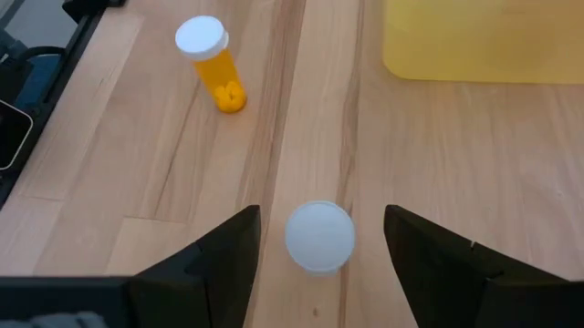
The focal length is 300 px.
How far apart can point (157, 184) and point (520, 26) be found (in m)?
0.222

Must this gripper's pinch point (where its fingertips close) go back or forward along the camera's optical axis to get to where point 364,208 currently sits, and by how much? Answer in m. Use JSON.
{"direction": "forward", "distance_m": 0.061}

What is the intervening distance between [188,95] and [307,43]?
9.7cm

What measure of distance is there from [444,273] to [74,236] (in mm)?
208

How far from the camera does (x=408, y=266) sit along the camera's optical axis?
0.087 meters

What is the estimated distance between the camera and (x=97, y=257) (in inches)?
6.93

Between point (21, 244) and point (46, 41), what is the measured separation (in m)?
0.180

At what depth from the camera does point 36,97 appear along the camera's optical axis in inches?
8.85

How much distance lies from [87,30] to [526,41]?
12.84 inches

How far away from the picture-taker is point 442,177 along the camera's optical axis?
0.172m

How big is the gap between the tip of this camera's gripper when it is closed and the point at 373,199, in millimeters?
72

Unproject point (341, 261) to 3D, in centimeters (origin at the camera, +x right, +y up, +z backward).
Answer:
(1.7, -3.4, -10.4)

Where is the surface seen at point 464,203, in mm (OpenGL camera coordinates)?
(96, -21, -165)

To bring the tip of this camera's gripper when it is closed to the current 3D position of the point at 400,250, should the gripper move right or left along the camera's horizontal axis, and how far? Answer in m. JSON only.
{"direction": "right", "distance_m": 0.023}

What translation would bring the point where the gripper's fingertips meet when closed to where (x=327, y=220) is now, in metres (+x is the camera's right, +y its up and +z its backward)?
(0.002, -0.002, 0.000)

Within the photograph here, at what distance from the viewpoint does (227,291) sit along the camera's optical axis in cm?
7.1

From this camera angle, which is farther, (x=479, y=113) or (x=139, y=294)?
(x=479, y=113)

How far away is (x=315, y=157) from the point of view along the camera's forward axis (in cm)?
18.6

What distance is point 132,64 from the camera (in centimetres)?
23.5

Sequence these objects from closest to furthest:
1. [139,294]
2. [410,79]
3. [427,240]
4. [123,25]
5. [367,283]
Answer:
[139,294]
[427,240]
[367,283]
[410,79]
[123,25]

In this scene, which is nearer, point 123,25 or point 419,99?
point 419,99

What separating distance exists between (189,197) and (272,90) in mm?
92

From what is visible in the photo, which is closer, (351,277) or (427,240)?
(427,240)

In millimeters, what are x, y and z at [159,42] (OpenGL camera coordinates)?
(-111, 102, -241)

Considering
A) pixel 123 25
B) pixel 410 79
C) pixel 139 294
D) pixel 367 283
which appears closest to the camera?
pixel 139 294

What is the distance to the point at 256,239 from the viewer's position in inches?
3.82

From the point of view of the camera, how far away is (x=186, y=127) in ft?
0.674
